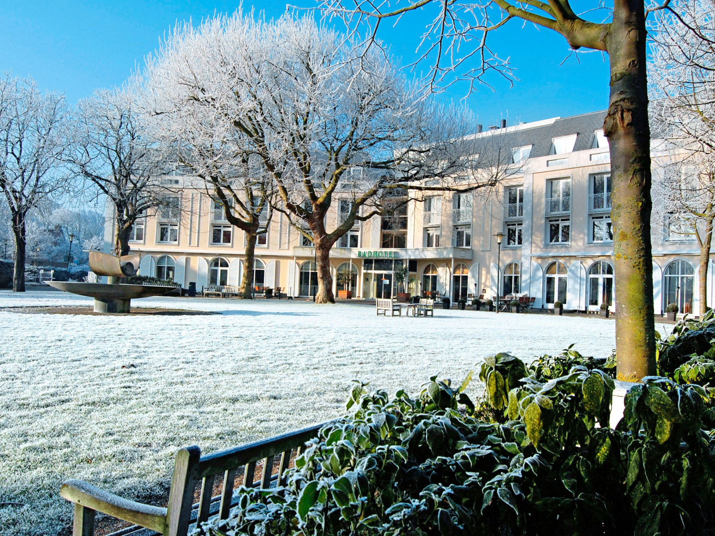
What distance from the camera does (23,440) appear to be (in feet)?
11.8

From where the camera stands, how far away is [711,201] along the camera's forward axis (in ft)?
57.7

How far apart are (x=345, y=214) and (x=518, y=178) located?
12.4 meters

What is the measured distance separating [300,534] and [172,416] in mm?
3387

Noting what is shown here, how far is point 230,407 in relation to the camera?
187 inches

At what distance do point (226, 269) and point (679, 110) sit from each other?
38.5m

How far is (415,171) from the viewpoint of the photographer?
24.6m

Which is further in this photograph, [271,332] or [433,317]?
[433,317]

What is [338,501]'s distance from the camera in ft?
3.94

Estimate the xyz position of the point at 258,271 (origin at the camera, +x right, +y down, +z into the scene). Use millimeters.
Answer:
(-8727, 335, 45594)

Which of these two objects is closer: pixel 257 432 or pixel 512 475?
pixel 512 475

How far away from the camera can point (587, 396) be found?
149 centimetres

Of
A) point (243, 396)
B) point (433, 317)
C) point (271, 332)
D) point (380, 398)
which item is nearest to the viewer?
point (380, 398)

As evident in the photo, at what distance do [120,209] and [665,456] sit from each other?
3163 centimetres

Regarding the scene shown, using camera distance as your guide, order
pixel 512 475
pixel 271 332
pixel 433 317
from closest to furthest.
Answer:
pixel 512 475, pixel 271 332, pixel 433 317

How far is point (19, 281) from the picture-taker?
26.6 metres

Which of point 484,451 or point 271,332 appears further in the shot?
point 271,332

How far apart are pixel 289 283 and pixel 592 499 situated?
43.9m

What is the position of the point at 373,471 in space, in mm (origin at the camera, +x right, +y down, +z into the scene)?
(43, 543, 1376)

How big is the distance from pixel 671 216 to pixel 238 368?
890 inches

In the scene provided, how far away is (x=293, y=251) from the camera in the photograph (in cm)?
4388

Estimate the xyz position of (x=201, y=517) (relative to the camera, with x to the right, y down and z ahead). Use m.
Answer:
(-0.52, 0.83, 1.72)

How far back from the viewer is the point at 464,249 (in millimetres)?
38000
